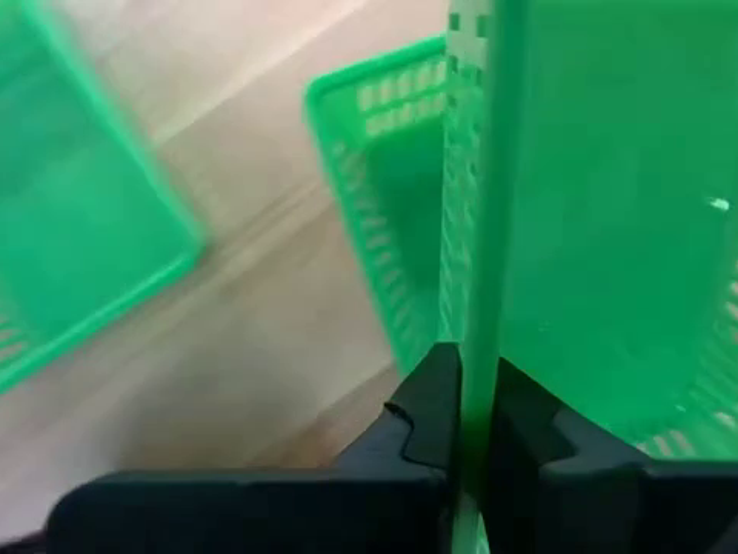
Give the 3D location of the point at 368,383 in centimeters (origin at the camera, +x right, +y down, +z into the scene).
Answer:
(0.0, 4.9, 23.0)

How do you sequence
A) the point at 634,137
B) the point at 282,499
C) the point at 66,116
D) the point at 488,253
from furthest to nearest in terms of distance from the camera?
the point at 66,116, the point at 634,137, the point at 488,253, the point at 282,499

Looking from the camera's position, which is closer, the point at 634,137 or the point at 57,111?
the point at 634,137

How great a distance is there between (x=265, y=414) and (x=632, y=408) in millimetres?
164

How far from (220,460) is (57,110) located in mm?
171

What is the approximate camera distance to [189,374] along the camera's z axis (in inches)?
9.21

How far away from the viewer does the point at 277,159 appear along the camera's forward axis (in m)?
0.227

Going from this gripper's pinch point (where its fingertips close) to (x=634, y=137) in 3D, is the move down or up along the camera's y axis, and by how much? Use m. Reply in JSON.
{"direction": "up", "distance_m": 0.067}

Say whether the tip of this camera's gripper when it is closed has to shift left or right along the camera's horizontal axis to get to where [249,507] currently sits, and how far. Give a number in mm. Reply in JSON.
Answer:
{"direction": "left", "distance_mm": 29}

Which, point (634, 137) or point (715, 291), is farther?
point (715, 291)

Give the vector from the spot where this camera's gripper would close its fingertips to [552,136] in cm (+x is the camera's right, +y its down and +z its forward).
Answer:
(3.8, -6.5, 4.7)

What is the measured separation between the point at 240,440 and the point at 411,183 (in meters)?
0.140

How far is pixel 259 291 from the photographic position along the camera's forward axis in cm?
23.1

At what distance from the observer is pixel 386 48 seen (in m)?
0.223

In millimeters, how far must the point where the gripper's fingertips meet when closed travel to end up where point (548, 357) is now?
95

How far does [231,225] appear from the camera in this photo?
0.230 m

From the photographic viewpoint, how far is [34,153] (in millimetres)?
231

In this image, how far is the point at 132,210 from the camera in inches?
9.08

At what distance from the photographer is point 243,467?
235 mm

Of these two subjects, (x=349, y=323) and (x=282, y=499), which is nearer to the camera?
(x=282, y=499)

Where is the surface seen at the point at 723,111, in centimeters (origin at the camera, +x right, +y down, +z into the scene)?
(12.1, -5.7, 15.7)

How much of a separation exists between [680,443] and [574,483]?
0.200 m

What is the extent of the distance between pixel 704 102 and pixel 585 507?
6.47 inches

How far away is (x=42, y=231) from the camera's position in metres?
0.232

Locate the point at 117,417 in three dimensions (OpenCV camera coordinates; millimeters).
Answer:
(-114, 64, 237)

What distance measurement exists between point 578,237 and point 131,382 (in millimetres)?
202

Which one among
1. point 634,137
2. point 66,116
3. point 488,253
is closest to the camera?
point 488,253
